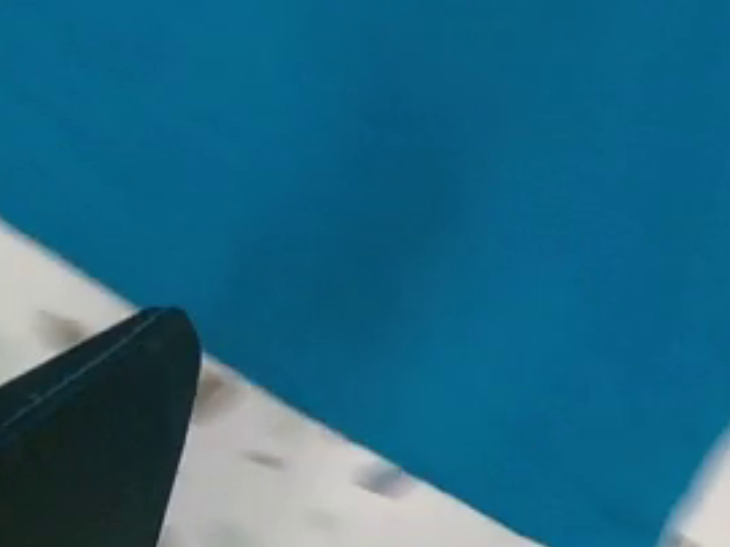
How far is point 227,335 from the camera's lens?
279 millimetres

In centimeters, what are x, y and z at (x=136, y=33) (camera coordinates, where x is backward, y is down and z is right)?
(-25.5, -5.7, -5.3)

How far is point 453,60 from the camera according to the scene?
0.254m

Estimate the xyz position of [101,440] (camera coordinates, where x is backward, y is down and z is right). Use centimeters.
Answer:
(-12.5, 1.8, -2.8)

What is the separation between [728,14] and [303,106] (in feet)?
0.353

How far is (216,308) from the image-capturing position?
276mm

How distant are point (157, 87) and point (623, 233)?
12.1cm

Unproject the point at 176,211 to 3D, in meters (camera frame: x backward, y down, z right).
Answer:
(-0.269, -0.016, -0.045)

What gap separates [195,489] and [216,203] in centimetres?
7.8

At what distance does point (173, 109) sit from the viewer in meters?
0.260

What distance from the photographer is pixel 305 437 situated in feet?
0.945

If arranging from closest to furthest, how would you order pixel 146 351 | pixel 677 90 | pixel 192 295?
1. pixel 146 351
2. pixel 677 90
3. pixel 192 295

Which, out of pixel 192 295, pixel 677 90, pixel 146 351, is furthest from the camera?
pixel 192 295

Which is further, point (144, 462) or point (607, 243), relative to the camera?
point (607, 243)

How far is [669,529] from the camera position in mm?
294

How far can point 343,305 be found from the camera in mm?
275

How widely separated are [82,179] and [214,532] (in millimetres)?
100

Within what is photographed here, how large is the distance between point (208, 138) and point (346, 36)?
0.137 ft

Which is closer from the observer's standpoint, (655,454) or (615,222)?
(615,222)

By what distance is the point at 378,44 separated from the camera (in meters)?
0.253

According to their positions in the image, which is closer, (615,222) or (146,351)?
(146,351)

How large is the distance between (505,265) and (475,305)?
0.043 feet

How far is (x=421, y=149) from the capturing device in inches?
10.29
